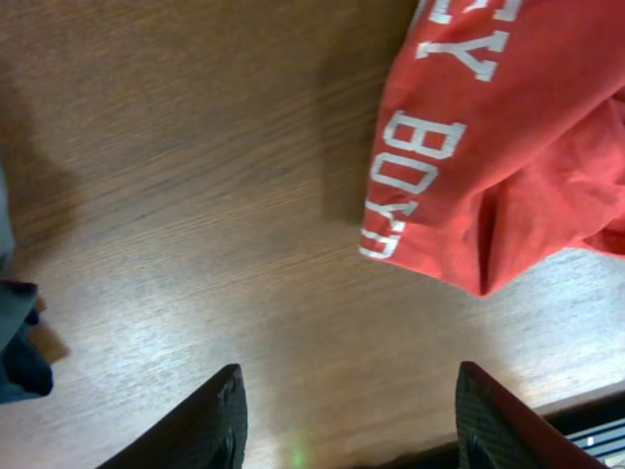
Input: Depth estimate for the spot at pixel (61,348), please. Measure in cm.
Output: 31.5 centimetres.
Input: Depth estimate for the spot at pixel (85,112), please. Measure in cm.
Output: 23.6 centimetres.
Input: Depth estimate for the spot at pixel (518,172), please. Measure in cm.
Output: 21.7 centimetres.
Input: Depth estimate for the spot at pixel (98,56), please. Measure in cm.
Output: 22.2 centimetres.
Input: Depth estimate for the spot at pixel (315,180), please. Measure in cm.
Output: 25.8 centimetres.
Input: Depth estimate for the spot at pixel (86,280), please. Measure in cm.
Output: 28.8 centimetres.
